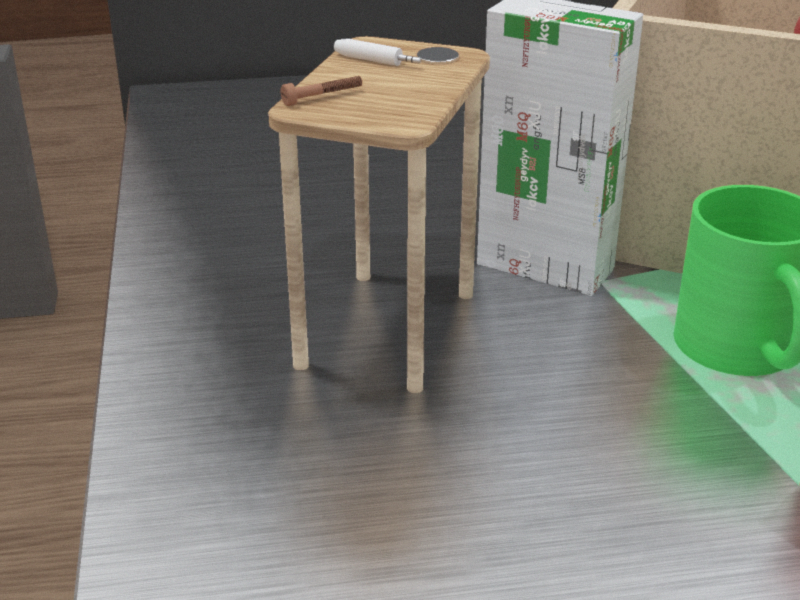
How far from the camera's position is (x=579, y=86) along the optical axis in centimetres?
68.1

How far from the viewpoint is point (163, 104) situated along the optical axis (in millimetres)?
1029

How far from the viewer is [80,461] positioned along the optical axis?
6.610ft

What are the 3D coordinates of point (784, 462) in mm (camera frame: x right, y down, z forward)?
(205, 87, 604)

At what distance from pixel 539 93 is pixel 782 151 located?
15.5cm

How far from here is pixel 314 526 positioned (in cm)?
56.4

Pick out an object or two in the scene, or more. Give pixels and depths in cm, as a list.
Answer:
- coin (438, 55): 65.7 cm
- bolt (317, 89): 60.0 cm

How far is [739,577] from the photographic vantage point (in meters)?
0.535

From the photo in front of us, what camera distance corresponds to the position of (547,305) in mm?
739

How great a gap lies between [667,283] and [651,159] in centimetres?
8.5

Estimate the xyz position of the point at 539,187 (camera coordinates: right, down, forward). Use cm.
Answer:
(9.0, -7.2, 72.9)

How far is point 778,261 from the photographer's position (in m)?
0.629

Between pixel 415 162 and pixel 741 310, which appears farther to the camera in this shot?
pixel 741 310

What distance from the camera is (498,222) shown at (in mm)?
758

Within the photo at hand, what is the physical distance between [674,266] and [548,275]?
89mm

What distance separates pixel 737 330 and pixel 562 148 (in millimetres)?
155

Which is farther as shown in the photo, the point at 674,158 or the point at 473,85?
the point at 674,158

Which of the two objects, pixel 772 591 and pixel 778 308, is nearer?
pixel 772 591
